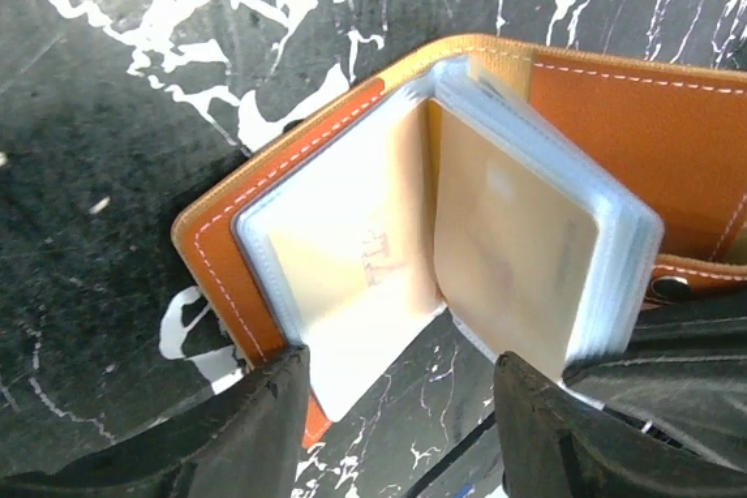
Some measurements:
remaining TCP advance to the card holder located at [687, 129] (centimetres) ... 3
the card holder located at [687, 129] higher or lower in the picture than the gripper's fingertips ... higher
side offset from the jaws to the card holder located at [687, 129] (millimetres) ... right: 69
